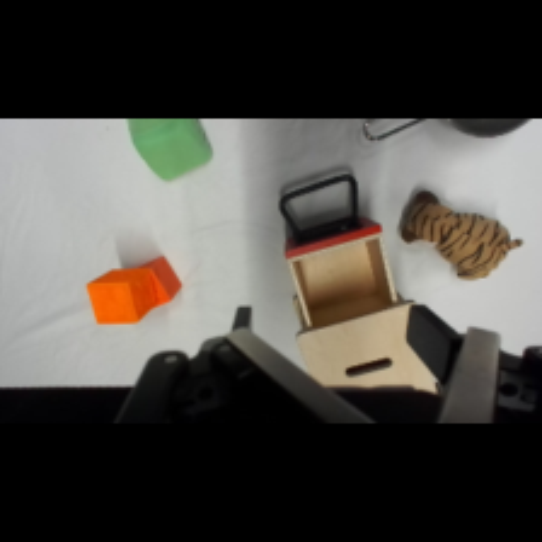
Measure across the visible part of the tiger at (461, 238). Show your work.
True size ≈ 13.4 cm
Endpoints: (409, 204), (499, 262)
Size in the image = √((499 − 409)² + (262 − 204)²) = 107 px
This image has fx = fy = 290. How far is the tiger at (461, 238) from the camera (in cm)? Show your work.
Distance from the camera = focal length × true size / size in the image = 290 × 13.4 / 107 = 36.3 cm
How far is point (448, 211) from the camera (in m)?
0.37
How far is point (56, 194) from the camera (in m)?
0.43
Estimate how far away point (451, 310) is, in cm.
48.1
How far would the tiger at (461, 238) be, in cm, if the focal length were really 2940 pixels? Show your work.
Distance from the camera = focal length × true size / size in the image = 2940 × 13.4 / 107 = 368.2 cm
